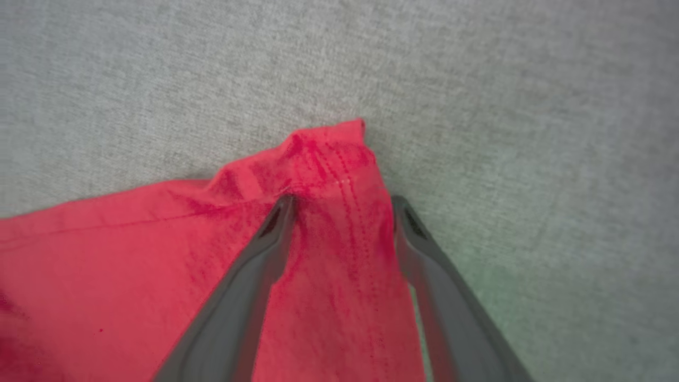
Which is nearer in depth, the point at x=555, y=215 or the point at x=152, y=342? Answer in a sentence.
Comparing the point at x=555, y=215 and the point at x=152, y=342, the smaller distance from the camera belongs to the point at x=555, y=215.

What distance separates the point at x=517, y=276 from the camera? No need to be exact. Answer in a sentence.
The camera is separated from the point at x=517, y=276 by 93mm.

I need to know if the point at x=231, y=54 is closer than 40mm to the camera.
no

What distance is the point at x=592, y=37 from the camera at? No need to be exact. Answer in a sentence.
Measured from the camera, the point at x=592, y=37 is 80mm away.

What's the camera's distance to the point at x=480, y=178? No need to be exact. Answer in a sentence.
The point at x=480, y=178 appears at a camera distance of 89mm.

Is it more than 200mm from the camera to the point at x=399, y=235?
no

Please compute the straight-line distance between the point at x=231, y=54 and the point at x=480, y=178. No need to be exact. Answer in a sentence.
The distance separating the point at x=231, y=54 and the point at x=480, y=178 is roughly 99mm.

